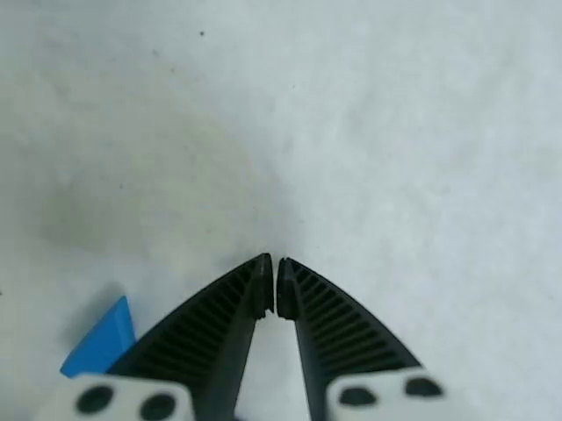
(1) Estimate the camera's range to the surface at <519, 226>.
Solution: 114 mm
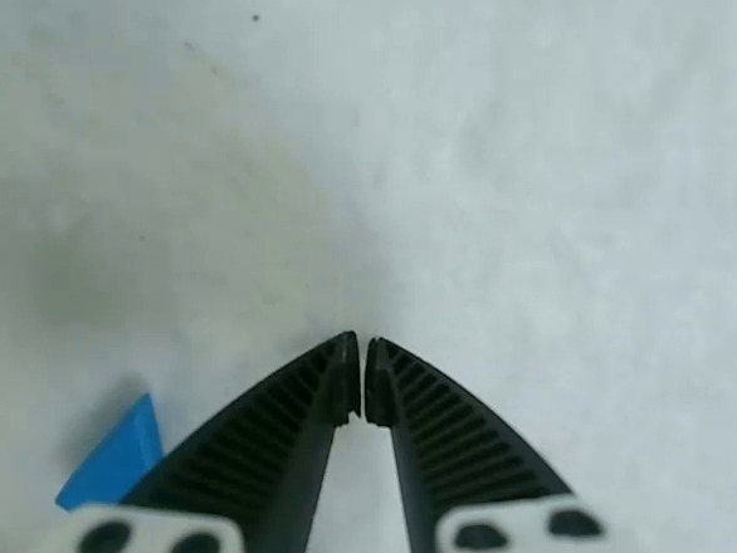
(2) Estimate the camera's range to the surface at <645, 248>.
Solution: 109 mm
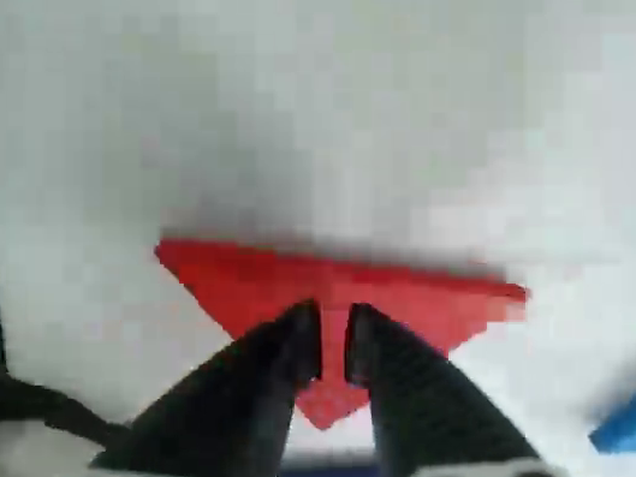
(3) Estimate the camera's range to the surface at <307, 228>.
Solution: 137 mm
